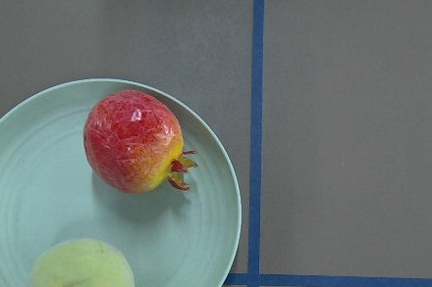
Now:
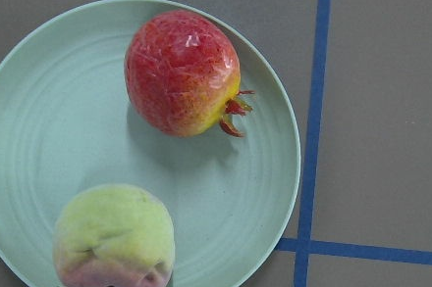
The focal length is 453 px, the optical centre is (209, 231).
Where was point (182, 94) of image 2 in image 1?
[130, 160]
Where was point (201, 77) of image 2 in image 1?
[145, 145]
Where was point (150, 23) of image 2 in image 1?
[101, 104]
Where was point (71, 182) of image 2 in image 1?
[46, 238]
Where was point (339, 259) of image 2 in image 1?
out of view
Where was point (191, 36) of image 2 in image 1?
[135, 113]
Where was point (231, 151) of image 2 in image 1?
[184, 201]
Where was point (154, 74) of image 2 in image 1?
[106, 146]
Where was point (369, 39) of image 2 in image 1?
[299, 96]
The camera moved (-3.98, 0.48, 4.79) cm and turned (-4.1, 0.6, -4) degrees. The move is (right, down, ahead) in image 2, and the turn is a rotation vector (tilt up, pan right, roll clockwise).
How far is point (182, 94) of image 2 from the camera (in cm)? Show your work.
In image 1: (130, 160)
Lens distortion: small
Without the rotation = (130, 160) rotated by (4.1, -0.6, 4) degrees = (130, 121)
Parallax in x = 130 - 182 = -52 px
Pixels from centre = 130 - 209 = -79 px
Depth = (focal length * move right - pixels from centre * move ahead) / parallax = (453 * (-3.98) - (-79) * 4.79) / (-52) = (-1802.94 - (-378.41)) / (-52) = -1424.53 / (-52) = 27.4 cm
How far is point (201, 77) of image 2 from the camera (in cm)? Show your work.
In image 1: (145, 145)
Lens distortion: small
Without the rotation = (145, 145) rotated by (4.1, -0.6, 4) degrees = (146, 106)
Parallax in x = 146 - 201 = -55 px
Pixels from centre = 146 - 209 = -63 px
Depth = (focal length * move right - pixels from centre * move ahead) / parallax = (453 * (-3.98) - (-63) * 4.79) / (-55) = (-1802.94 - (-301.77)) / (-55) = -1501.17 / (-55) = 27.3 cm
